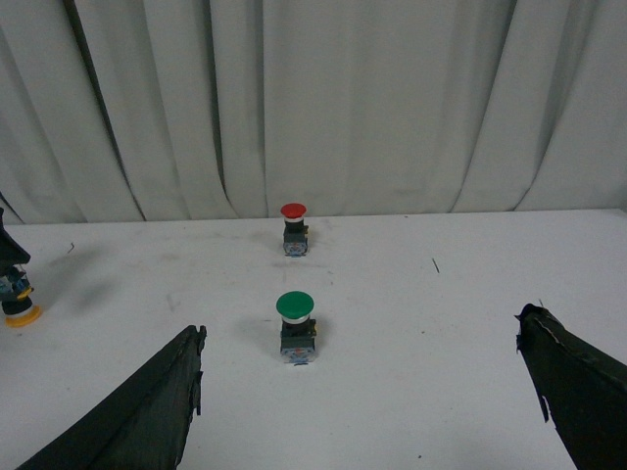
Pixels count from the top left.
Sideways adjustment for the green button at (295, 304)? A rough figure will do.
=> Left by 3 centimeters
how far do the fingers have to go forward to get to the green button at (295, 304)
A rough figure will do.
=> Approx. 23 centimeters
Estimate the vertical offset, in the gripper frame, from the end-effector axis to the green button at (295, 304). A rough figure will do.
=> Down by 18 centimeters
